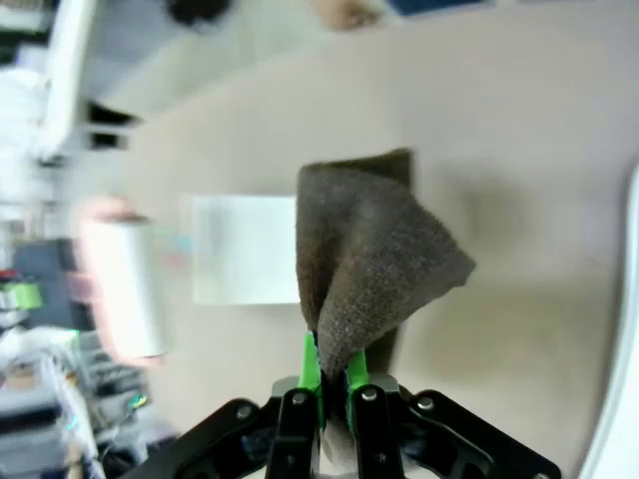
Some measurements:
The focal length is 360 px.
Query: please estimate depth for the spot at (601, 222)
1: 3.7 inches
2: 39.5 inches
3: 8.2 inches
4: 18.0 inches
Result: 3: 8.2 inches
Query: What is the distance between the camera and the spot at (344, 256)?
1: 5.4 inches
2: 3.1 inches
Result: 1: 5.4 inches
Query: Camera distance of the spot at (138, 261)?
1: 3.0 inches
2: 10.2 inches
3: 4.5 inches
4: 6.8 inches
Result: 2: 10.2 inches
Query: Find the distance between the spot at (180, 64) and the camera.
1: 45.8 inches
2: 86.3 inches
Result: 2: 86.3 inches
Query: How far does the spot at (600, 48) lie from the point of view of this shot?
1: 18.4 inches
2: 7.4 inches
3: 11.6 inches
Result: 2: 7.4 inches
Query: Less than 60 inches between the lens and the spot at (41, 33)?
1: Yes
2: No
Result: 2: No
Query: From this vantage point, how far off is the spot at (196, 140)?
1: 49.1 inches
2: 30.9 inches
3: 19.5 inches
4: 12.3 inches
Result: 3: 19.5 inches
